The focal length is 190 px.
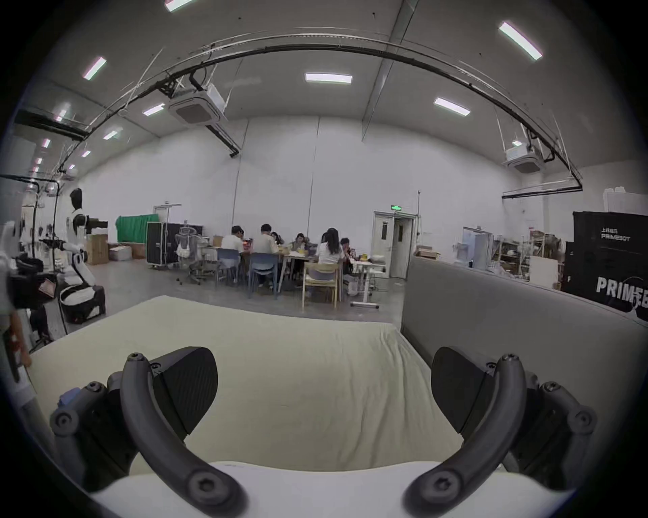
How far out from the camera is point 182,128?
5306mm

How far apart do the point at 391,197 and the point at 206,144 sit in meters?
7.162

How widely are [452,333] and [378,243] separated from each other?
5.715 metres

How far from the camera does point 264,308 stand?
2722 mm

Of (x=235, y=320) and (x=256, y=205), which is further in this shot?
(x=256, y=205)

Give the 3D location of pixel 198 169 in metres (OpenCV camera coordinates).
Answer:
(-4.709, -3.375, 5.707)

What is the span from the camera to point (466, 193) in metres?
5.934

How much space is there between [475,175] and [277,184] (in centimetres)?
783.2

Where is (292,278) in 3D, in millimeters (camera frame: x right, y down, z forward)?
(-743, 462, 4538)

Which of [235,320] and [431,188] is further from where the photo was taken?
[431,188]

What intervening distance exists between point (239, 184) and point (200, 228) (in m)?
2.073

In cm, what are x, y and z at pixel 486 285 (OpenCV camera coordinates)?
(56.0, 9.0, 50.4)

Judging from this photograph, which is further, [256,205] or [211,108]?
[256,205]

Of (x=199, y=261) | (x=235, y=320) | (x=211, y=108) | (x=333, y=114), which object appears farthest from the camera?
(x=333, y=114)

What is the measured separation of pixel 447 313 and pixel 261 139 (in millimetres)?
7172

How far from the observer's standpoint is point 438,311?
80.9 cm

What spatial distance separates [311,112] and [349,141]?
1710 mm

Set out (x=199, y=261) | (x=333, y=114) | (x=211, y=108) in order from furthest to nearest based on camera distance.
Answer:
(x=333, y=114) → (x=199, y=261) → (x=211, y=108)

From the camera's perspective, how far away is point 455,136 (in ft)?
17.083

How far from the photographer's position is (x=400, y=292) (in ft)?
14.654

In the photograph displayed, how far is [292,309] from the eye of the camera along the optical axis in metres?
2.825

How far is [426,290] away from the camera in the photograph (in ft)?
3.151

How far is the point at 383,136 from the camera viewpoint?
568.8 centimetres
